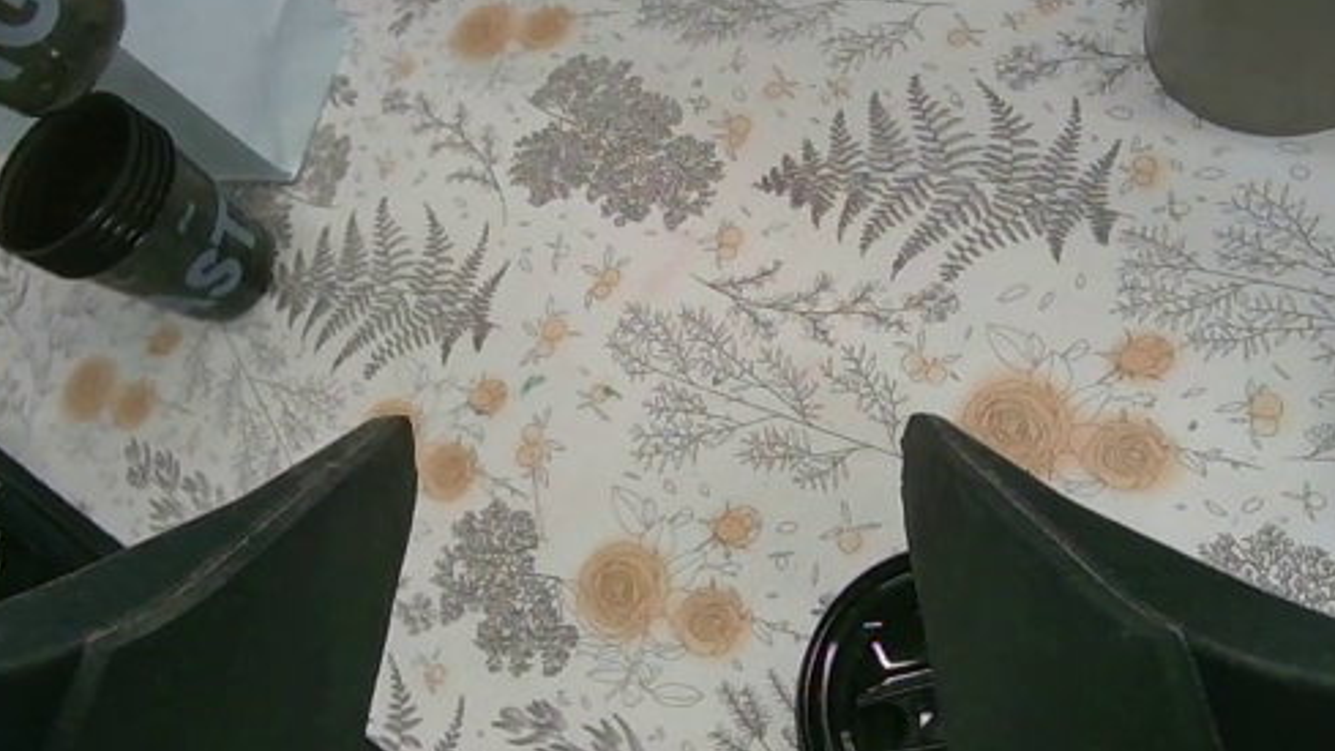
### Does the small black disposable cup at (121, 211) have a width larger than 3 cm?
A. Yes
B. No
A

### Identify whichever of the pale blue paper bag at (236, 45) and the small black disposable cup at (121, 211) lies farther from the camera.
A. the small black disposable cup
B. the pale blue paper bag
B

